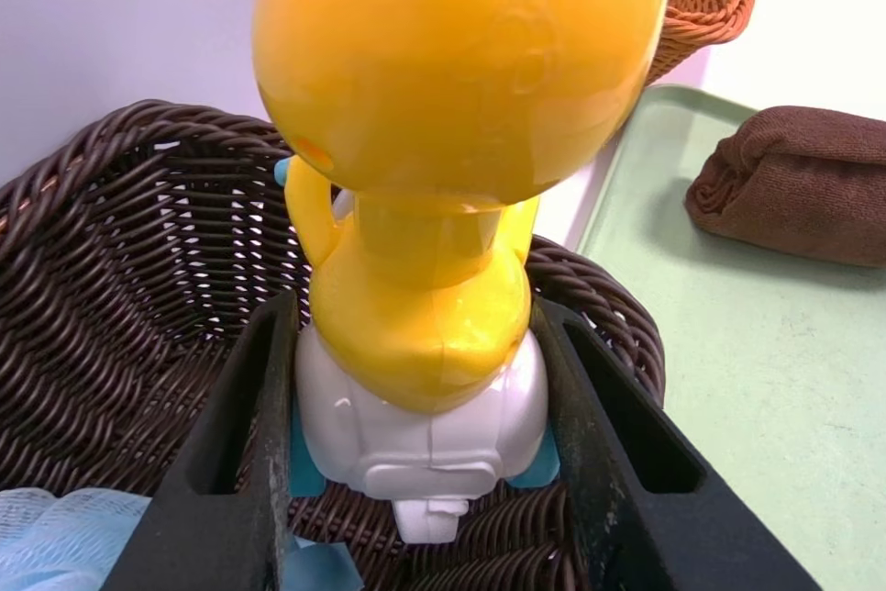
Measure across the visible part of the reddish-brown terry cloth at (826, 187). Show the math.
Actual size ≈ 7.3 cm
Edge pixels: (813, 257), (841, 112)
Apparent size = √((841 - 813)² + (257 - 112)²) = 148 px
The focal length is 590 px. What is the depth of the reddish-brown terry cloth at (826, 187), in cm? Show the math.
Distance = focal length × actual size / apparent size = 590 × 7.3 / 148 = 29.1 cm
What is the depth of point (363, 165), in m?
0.063
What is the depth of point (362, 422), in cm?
9.5
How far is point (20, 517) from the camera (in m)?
0.130
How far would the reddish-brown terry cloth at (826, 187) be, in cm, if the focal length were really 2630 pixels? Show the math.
Distance = focal length × actual size / apparent size = 2630 × 7.3 / 148 = 129.7 cm
